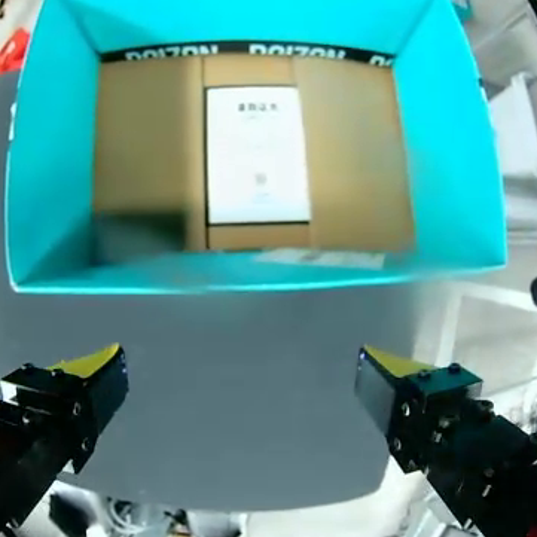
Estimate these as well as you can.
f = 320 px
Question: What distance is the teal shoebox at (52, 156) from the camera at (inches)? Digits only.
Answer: 9.9

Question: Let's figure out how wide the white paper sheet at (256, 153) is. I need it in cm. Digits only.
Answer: 11.2

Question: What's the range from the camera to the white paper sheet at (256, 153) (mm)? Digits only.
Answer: 348

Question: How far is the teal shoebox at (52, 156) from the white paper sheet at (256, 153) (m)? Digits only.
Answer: 0.218

